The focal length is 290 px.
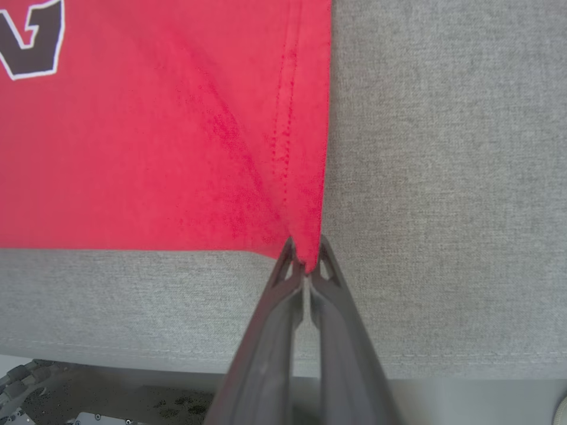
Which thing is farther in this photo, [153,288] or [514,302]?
[153,288]

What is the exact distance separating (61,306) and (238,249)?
110mm

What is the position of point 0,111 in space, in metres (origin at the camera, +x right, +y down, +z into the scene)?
(-0.145, -0.052, 0.158)

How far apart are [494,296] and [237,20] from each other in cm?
16.8

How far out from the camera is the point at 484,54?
0.111 meters

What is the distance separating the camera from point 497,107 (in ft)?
0.362

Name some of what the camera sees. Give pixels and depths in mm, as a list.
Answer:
- garment (116,147): 146 mm

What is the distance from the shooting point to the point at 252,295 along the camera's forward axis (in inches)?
5.65

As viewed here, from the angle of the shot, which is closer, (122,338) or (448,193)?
(448,193)

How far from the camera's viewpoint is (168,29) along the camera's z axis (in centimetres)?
13.6

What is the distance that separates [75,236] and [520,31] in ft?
0.745

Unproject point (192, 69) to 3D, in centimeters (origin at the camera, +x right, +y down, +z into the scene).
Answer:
(-4.1, -6.5, 13.6)

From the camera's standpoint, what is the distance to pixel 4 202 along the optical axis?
0.162 m

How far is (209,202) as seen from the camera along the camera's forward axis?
140 millimetres

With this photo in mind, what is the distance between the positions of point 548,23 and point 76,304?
265 millimetres

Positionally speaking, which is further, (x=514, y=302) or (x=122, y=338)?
(x=122, y=338)

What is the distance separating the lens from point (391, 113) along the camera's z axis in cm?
11.9

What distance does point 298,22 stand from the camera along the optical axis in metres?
0.125
